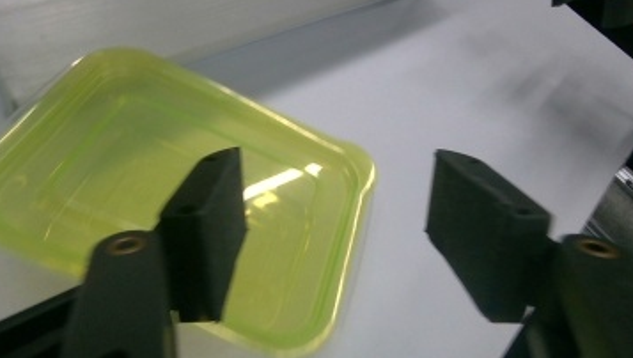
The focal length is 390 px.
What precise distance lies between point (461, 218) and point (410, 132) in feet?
0.70

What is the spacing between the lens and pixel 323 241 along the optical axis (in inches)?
8.97

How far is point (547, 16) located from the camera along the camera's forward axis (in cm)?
49.7

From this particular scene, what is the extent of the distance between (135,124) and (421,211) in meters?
0.19

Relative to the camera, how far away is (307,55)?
0.31 meters

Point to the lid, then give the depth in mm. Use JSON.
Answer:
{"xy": [130, 151], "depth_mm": 216}

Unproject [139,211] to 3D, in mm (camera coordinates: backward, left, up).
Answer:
(-200, 93, -17)

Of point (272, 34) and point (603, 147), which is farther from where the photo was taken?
point (603, 147)

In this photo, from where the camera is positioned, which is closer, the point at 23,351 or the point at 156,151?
the point at 23,351

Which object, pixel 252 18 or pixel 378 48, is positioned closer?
pixel 252 18

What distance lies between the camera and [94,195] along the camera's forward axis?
7.75 inches

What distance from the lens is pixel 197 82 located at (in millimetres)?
195

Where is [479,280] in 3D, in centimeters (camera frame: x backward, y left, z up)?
(-8.9, -3.8, -2.4)

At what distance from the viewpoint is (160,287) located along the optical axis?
0.208 ft

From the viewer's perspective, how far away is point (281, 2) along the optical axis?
1.001 ft

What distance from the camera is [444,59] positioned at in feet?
1.21

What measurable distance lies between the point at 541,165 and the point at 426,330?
0.20 metres

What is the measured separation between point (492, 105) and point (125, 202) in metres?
0.32
